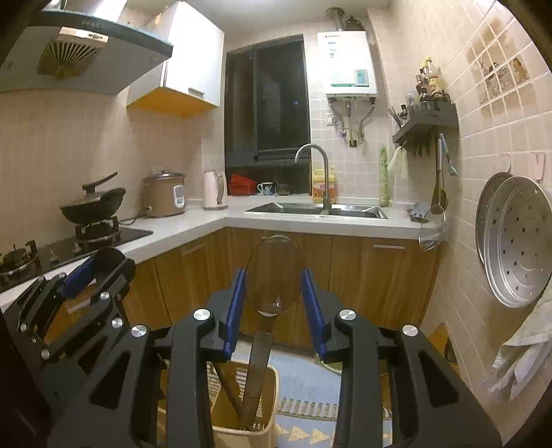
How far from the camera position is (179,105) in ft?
3.607

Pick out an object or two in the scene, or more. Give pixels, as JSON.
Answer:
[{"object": "translucent brown spoon", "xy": [274, 276]}, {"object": "basket", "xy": [266, 407]}]

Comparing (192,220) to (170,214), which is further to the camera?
(170,214)

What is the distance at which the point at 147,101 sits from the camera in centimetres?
91.7

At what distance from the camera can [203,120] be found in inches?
52.58

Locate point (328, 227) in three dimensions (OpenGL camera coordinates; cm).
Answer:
(22.4, -1.4, -86.3)

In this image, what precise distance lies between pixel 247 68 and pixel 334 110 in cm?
88.2

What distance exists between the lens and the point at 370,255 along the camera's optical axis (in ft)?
2.730

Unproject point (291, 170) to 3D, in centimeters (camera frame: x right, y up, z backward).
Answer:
(11.7, 39.6, -151.5)

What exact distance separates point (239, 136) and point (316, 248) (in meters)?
1.182

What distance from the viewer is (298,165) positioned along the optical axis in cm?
148.1

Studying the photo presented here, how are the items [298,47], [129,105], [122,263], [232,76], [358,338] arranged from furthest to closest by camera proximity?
[232,76] → [298,47] → [129,105] → [122,263] → [358,338]

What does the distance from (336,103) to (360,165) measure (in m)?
0.451

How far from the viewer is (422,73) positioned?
2.008ft

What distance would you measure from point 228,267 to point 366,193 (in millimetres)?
985

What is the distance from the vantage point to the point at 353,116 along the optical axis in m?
1.196

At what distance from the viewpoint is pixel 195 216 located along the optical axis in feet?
3.369

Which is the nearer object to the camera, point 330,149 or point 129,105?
point 129,105
